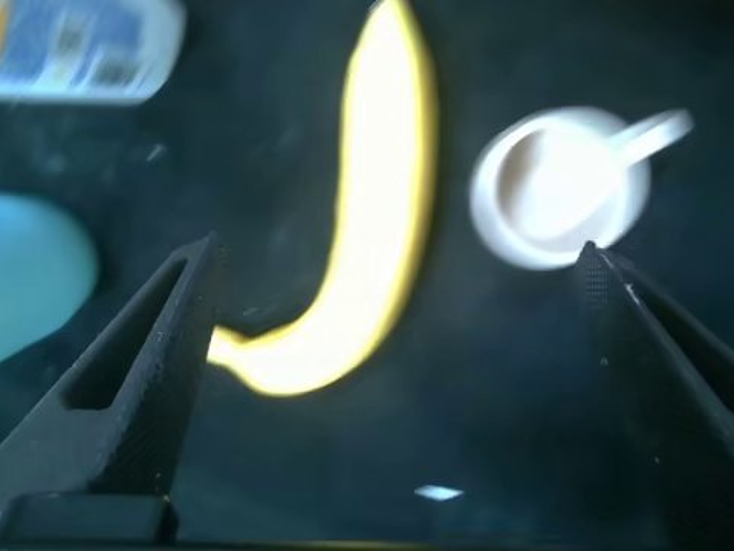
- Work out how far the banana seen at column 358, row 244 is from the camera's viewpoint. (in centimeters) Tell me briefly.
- The banana seen at column 358, row 244 sits 20.4 centimeters from the camera.
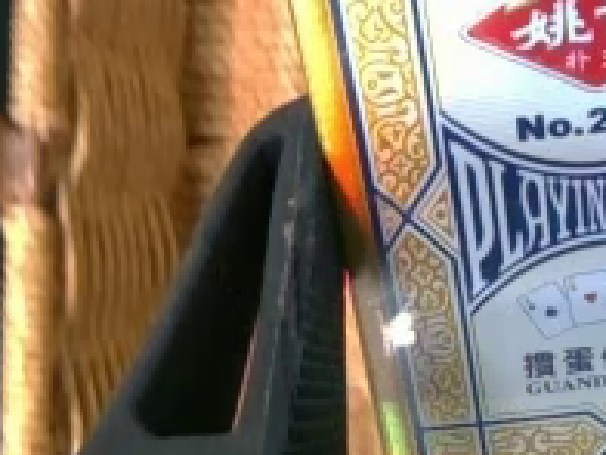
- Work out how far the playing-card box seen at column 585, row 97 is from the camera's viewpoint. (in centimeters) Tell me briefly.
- The playing-card box seen at column 585, row 97 sits 10.0 centimeters from the camera.
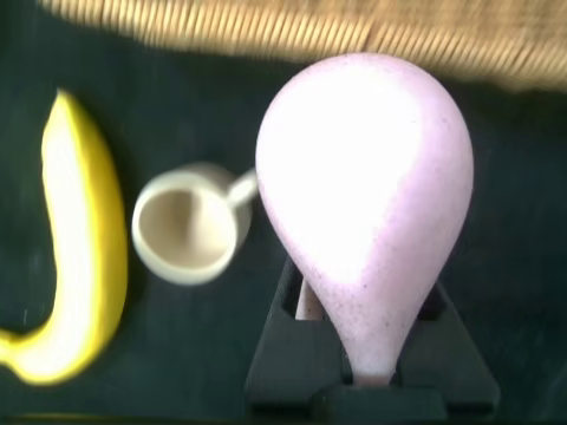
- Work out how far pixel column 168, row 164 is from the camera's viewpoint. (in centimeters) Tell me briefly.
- Pixel column 168, row 164 sits 22.7 centimeters from the camera.
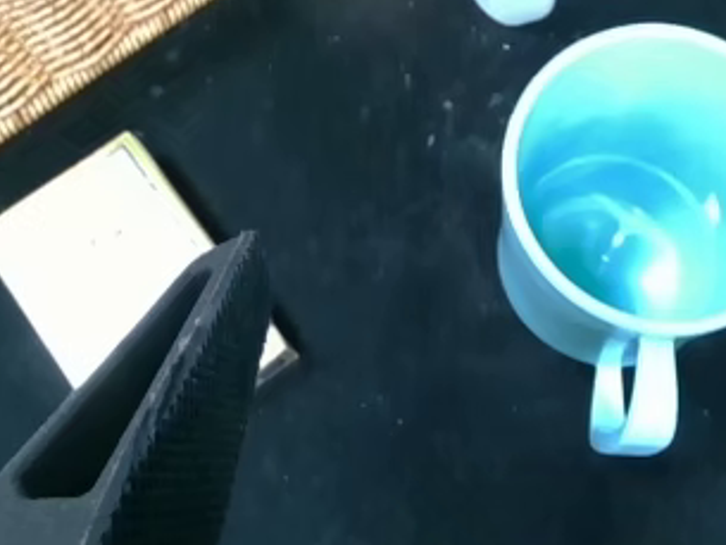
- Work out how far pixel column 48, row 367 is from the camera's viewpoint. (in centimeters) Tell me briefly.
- Pixel column 48, row 367 sits 28.2 centimeters from the camera.
